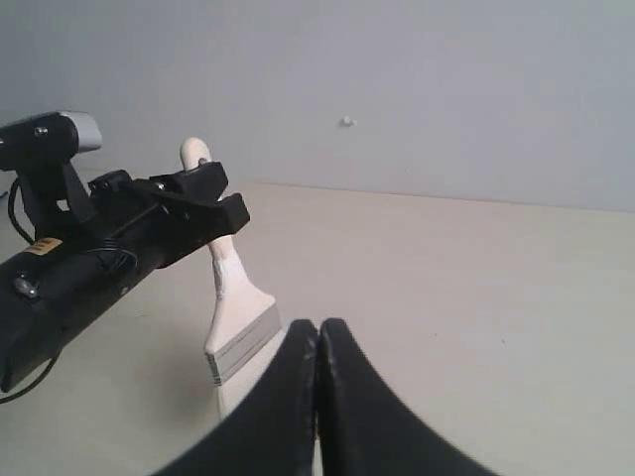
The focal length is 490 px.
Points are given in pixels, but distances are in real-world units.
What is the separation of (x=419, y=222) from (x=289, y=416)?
0.626 meters

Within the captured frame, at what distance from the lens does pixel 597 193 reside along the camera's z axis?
617 millimetres

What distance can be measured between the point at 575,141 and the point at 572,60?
0.322 feet

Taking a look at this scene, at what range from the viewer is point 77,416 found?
512mm

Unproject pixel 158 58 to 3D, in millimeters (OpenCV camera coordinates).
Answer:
(-262, -265, 816)

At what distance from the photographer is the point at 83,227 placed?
0.331 metres

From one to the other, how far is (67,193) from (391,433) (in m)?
0.313

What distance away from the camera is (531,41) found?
0.554 meters

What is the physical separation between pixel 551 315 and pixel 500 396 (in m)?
0.114

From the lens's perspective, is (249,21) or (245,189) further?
(245,189)

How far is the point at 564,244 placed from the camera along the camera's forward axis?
0.584m

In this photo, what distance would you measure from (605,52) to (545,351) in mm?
323

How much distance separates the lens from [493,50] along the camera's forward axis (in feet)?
1.895

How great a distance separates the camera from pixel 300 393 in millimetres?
83

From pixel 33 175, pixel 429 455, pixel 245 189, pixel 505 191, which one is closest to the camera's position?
pixel 429 455

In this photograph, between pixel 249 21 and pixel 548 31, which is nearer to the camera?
pixel 548 31

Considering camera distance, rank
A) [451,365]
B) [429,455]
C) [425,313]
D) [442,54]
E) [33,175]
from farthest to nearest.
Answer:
1. [442,54]
2. [425,313]
3. [451,365]
4. [33,175]
5. [429,455]

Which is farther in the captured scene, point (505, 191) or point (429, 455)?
point (505, 191)

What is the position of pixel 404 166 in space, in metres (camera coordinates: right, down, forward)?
(0.131, -0.076, 0.725)

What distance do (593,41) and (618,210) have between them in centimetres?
21.6

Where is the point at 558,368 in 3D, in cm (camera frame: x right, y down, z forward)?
(21.9, 13.7, 44.8)

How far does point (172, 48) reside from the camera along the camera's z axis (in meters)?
0.792

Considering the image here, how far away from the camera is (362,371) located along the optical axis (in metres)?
0.090
